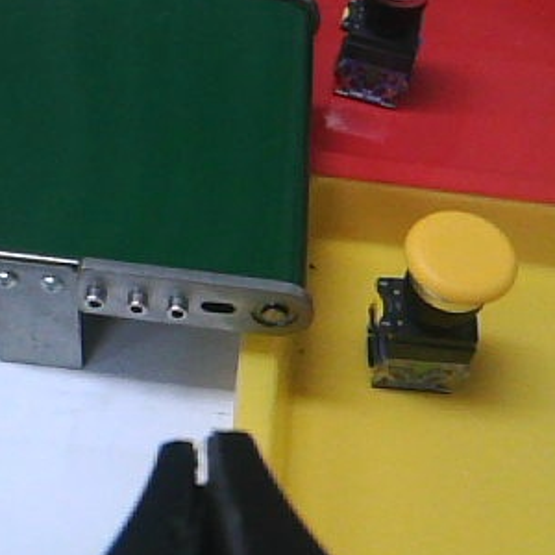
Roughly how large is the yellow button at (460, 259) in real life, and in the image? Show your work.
Actual span ≈ 3.6 cm
Opposite edges: (407, 259), (515, 259)
Span in pixels = 515 - 407 = 108 px
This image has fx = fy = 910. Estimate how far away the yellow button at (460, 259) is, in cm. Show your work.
Depth = focal length * actual span / span in pixels = 910 * 3.6 / 108 = 30.3 cm
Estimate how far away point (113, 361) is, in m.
0.364
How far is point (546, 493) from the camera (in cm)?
34.1
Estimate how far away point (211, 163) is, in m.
0.336
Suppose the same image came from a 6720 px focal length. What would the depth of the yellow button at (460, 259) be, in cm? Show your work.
Depth = focal length * actual span / span in pixels = 6720 * 3.6 / 108 = 224.0 cm
